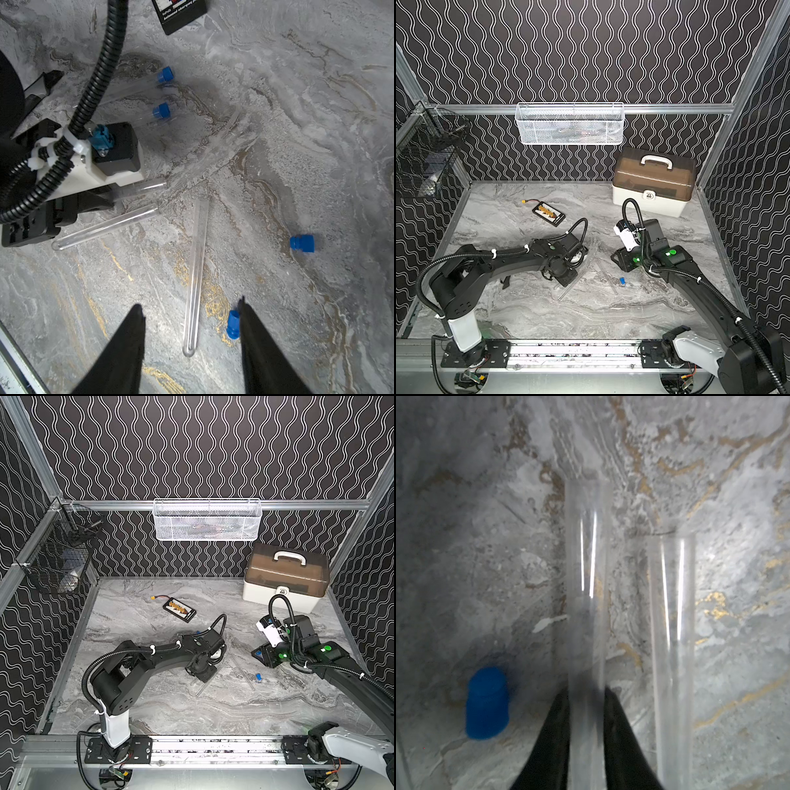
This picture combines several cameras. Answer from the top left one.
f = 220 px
The blue stopper located at (232, 324): lateral and vertical shift needed to align the TCP?
3.6 centimetres to the right, 11.2 centimetres down.
How much more must the gripper move forward for its fingers to be level with the blue stopper located at (232, 324)?
About 7.5 centimetres.
